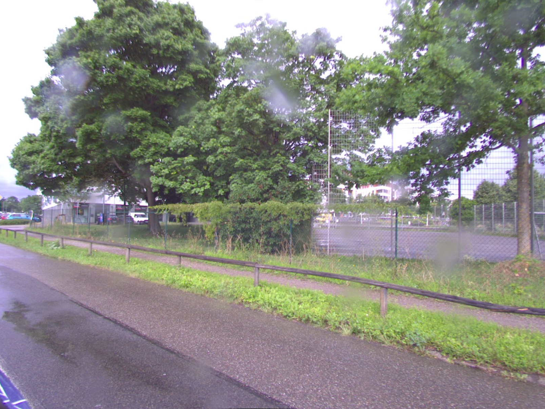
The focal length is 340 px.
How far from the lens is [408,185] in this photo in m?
11.1

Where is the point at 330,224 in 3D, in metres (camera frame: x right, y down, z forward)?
(2.42, 0.81, 14.25)

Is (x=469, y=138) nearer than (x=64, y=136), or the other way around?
(x=469, y=138)

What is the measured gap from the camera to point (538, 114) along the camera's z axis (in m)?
10.6

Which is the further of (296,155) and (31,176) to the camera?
(31,176)

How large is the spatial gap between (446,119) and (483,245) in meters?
4.97

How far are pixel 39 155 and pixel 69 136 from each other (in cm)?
209

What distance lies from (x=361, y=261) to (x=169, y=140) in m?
10.9

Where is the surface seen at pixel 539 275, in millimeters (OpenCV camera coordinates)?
(6716, 1732, 8813)

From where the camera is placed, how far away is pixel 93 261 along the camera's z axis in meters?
9.90

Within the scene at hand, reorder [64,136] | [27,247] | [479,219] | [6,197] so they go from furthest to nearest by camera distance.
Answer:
[6,197]
[64,136]
[27,247]
[479,219]

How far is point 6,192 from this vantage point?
2711cm

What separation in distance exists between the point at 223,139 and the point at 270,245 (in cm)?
476

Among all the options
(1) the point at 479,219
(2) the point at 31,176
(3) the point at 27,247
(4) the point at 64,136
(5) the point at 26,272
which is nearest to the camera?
(5) the point at 26,272

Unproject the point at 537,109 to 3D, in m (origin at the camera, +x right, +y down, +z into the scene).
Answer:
(7.02, -2.44, 9.26)

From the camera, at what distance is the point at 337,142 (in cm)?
1754

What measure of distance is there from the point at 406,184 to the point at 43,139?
2204 centimetres

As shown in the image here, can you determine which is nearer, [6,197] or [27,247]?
[27,247]

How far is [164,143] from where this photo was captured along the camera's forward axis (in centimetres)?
1674

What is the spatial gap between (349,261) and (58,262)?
9.97m

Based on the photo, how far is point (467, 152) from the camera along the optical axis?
32.6ft

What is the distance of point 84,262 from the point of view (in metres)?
9.94

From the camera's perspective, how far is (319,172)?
1608 centimetres
